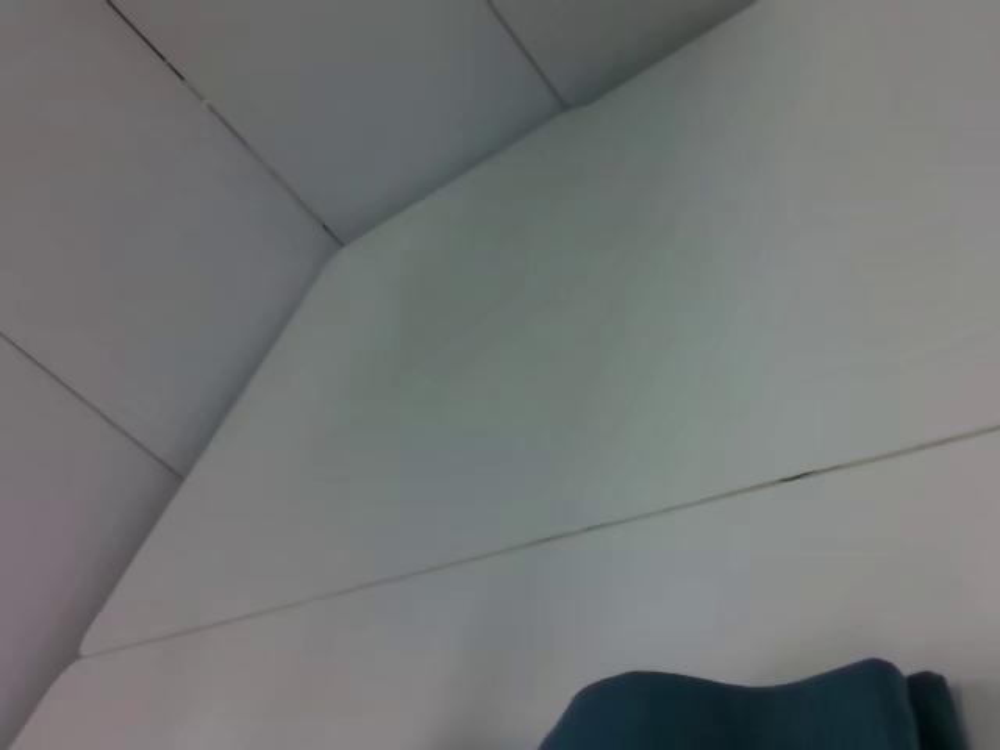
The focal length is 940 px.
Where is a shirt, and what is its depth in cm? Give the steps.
Pixel: (750, 711)
Endpoints: (571, 703), (955, 703)
Size in pixels = 955 - 571 = 384 px
Real size ~ 11.8 cm
Distance = focal length * real size / size in pixels = 940 * 11.8 / 384 = 28.9 cm
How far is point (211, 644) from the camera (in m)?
0.673
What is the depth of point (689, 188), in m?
0.671
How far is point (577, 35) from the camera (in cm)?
91.6
